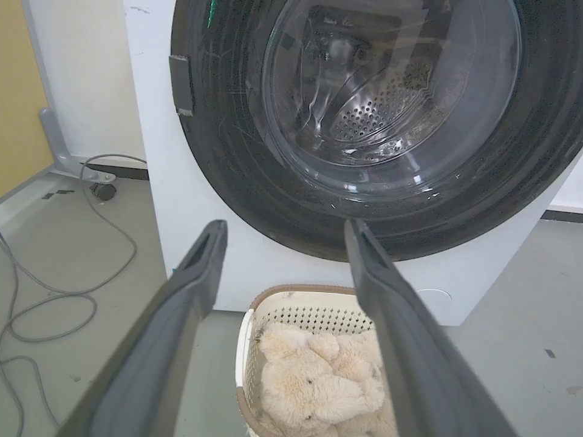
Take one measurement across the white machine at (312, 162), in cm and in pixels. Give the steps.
True size ≈ 55.5 cm
Endpoints: (148, 162), (571, 162)
Apparent size = 571 − 148 = 423 px
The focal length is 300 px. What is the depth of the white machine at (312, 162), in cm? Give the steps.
Depth = focal length × true size ÷ apparent size = 300 × 55.5 ÷ 423 = 39.4 cm
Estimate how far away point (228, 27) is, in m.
0.307
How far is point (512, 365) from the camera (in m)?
0.616
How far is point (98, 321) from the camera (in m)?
0.603
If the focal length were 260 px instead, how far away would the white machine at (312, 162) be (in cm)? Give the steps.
Depth = focal length × true size ÷ apparent size = 260 × 55.5 ÷ 423 = 34.1 cm
